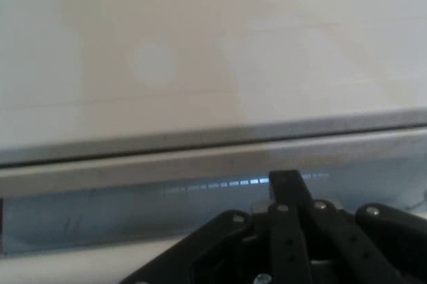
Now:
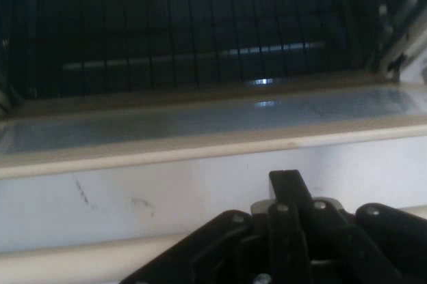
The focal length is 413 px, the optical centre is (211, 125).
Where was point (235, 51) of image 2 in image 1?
[246, 179]
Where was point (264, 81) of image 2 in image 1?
hidden
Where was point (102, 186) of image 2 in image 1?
out of view
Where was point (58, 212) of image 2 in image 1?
out of view
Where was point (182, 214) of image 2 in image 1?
out of view
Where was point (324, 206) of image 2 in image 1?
on the gripper
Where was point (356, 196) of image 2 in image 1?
out of view
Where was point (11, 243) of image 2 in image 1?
out of view
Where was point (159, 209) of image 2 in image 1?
out of view
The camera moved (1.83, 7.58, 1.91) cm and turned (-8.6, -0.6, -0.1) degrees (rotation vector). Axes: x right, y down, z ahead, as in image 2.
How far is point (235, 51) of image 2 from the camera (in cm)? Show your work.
Match in image 1: (246, 179)
Lens distortion: small
Corrected for the turn = (246, 179) rotated by (8.6, 0.6, 0.1) degrees = (250, 117)
Shift in y = 117 − 51 = 66 px
Pixels from centre = 117 − 125 = -8 px
Depth = (focal length × move down − pixels from centre × move ahead) / shift = (413 × 7.58 − (-8) × 1.91) / 66 = (3130.54 − (-15.28)) / 66 = 3145.82 / 66 = 47.7 cm
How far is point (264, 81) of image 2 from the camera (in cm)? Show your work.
Match in image 1: hidden, so can't triangulate
Depth ≈ 46.5 cm
